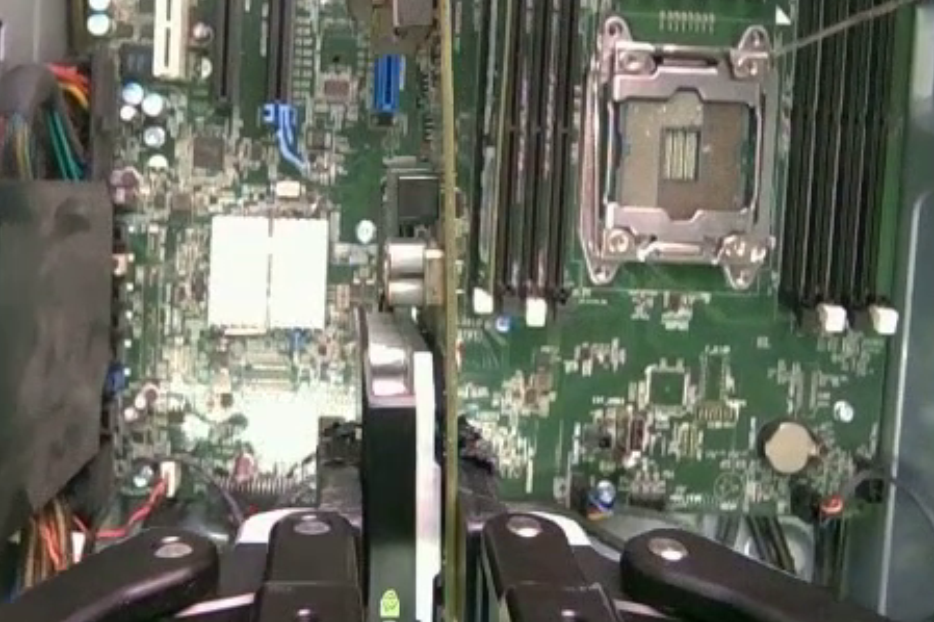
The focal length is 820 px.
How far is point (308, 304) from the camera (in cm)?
31.1
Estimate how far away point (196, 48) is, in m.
0.313
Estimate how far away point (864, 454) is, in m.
0.329
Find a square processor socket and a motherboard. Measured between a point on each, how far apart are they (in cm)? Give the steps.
Square processor socket: at (679, 125), depth ≈ 31.7 cm
Motherboard: at (679, 177), depth ≈ 31.8 cm
Offset in the image plane ≈ 2.0 cm
Depth offset = 31.8 − 31.7 = 0.1 cm
Straight-line distance = √(offset in the image plane² + depth offset²) = √(2.0² + 0.1²) = 2.0 cm
